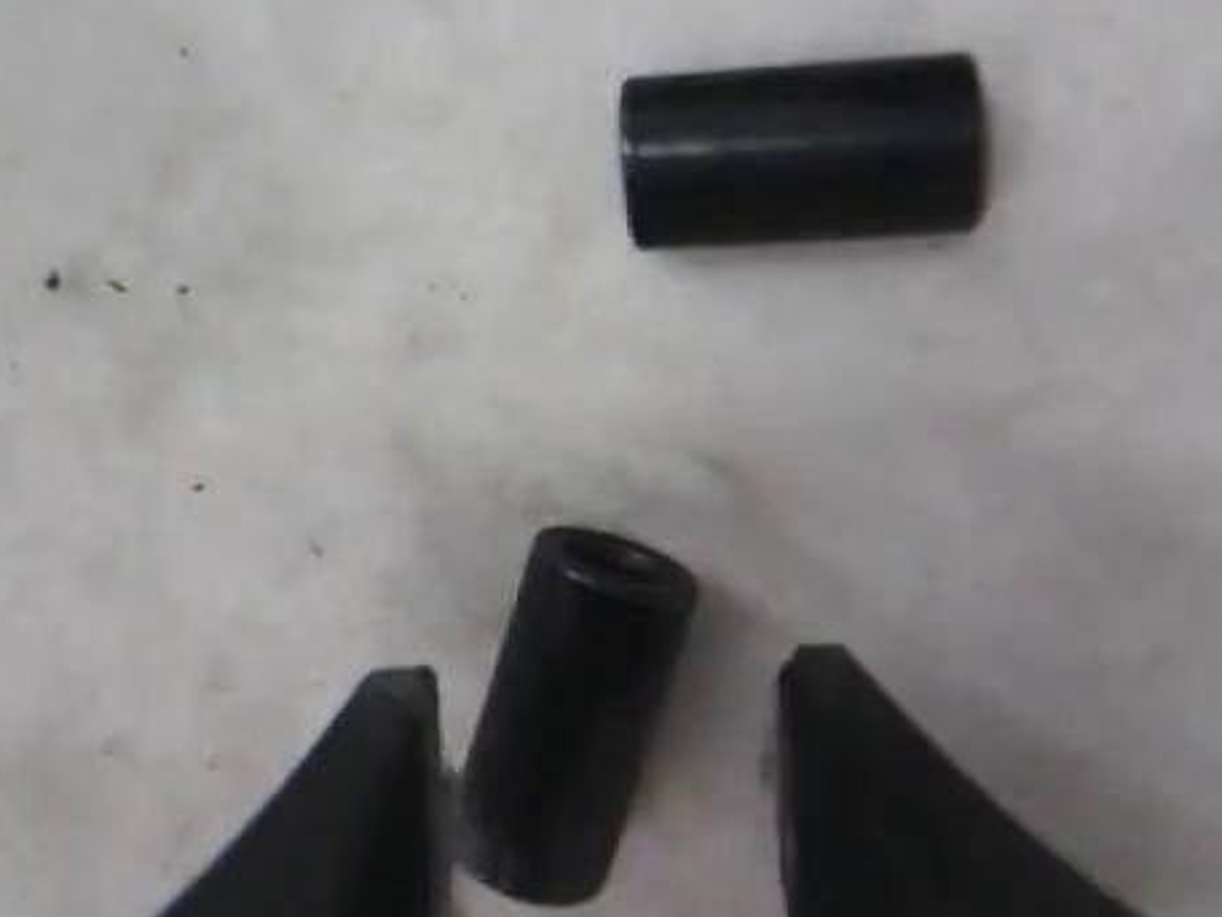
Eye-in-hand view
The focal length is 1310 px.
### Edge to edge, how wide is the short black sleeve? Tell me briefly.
Around 0.7 inches, I'd say.

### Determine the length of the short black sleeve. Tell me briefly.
1.4 inches end to end.

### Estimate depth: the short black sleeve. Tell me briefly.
Roughly 5.0 inches.

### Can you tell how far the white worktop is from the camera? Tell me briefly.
Depth: 5.3 inches.

